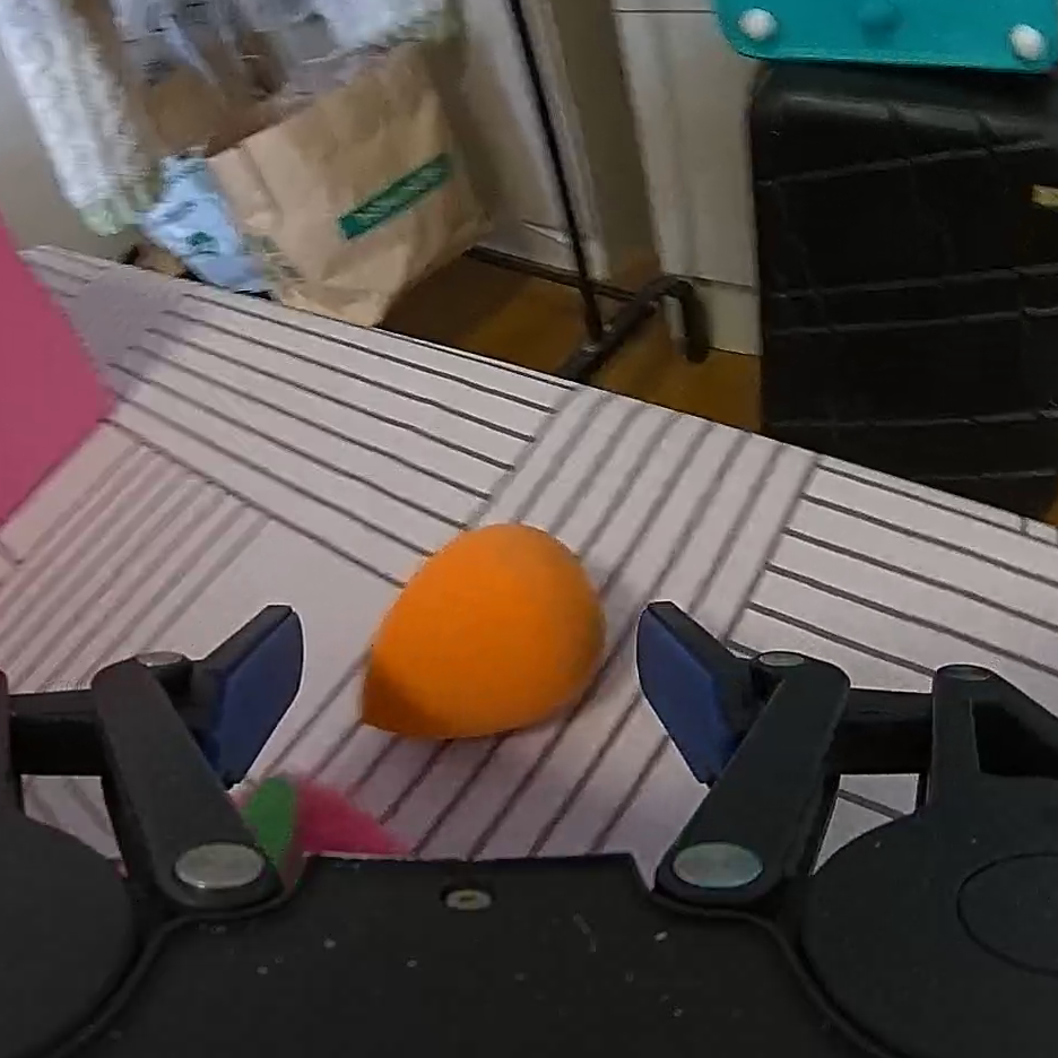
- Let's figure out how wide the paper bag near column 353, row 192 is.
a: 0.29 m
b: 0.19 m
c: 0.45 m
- a
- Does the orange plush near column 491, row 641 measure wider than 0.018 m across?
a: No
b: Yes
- b
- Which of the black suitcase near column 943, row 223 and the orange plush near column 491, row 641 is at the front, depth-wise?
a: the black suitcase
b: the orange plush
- b
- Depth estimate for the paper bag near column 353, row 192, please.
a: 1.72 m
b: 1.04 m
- b
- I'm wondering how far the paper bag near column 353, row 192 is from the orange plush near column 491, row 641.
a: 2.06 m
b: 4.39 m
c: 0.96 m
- c
